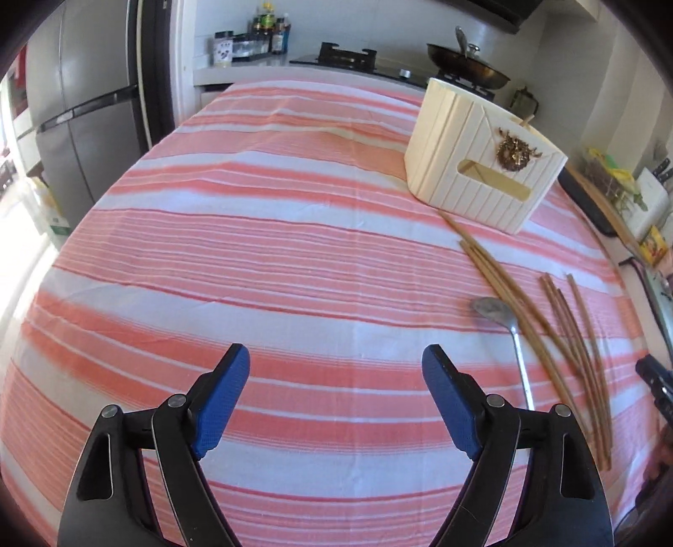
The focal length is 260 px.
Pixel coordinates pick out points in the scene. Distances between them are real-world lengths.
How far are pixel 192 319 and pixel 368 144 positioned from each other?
31.0cm

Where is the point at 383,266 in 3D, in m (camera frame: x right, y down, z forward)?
(0.037, -0.009, 0.194)

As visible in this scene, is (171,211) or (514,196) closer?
(171,211)

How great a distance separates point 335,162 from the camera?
278 mm

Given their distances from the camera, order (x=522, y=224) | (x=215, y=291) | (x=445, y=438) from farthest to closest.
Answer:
(x=522, y=224), (x=215, y=291), (x=445, y=438)

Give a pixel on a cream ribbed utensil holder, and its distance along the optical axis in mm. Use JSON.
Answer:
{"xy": [480, 160], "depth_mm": 204}

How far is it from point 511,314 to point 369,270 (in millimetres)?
130

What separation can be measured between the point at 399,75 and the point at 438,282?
2.412ft

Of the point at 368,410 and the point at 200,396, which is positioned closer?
the point at 200,396

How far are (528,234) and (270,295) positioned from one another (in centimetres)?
33.3

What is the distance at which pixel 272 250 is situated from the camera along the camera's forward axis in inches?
7.36

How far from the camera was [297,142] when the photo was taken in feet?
0.972

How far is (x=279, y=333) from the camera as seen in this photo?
0.492ft

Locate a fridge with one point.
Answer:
(84, 118)

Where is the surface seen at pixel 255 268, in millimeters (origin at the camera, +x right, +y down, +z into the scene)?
(-55, -7, 175)

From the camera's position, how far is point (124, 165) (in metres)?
0.608

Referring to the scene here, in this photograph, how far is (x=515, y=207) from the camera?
0.761ft

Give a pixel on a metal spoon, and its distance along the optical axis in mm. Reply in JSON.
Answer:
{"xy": [498, 310], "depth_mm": 184}

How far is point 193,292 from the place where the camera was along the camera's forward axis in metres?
0.154

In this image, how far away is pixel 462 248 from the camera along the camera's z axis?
22.5 centimetres
